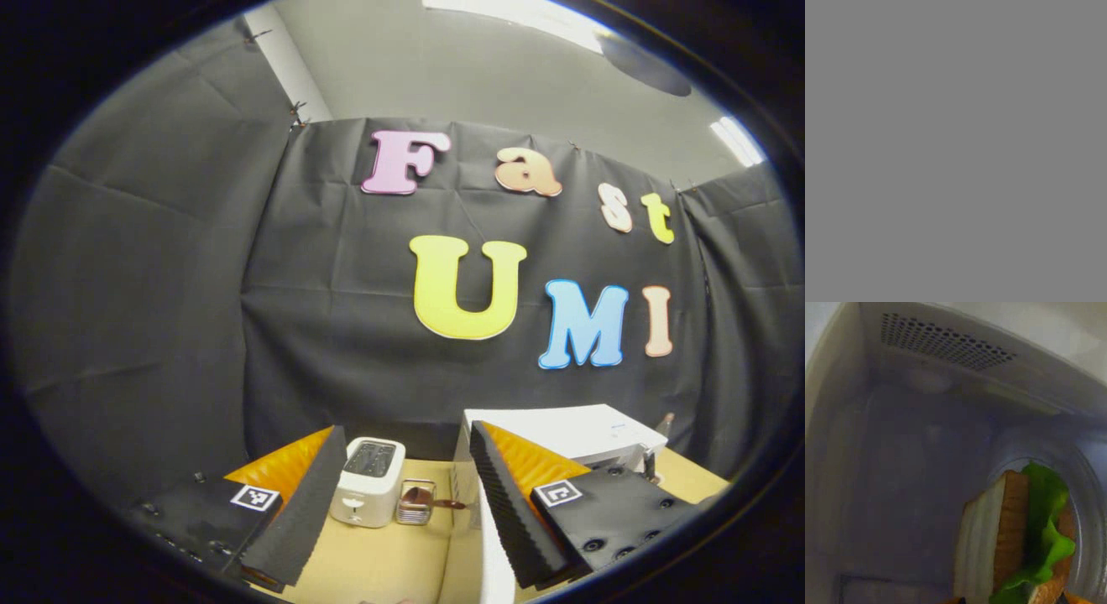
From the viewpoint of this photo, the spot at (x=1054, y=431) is 21.0 cm away.
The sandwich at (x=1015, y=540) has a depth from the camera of 12.1 cm.
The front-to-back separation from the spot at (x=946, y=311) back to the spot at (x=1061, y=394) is 5.3 cm.
